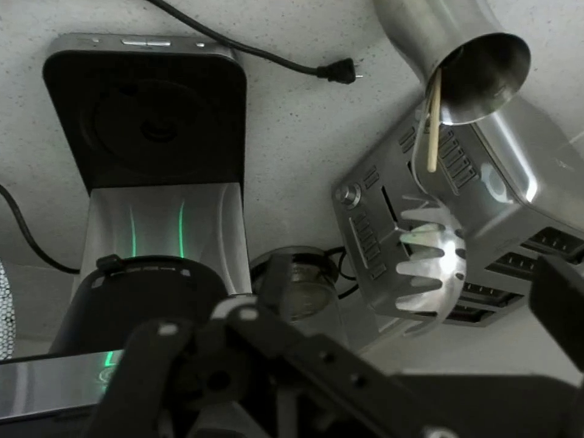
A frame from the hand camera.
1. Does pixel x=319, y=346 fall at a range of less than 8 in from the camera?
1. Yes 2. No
1. Yes
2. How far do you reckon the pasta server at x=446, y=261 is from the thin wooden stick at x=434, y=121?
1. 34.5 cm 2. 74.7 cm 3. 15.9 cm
3. 15.9 cm
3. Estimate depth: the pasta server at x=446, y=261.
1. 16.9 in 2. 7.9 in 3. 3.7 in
1. 16.9 in
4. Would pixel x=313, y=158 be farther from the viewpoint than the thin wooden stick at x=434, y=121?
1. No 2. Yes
2. Yes
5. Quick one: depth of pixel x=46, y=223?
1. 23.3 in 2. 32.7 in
1. 23.3 in
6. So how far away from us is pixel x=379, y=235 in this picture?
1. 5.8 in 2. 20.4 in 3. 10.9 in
2. 20.4 in
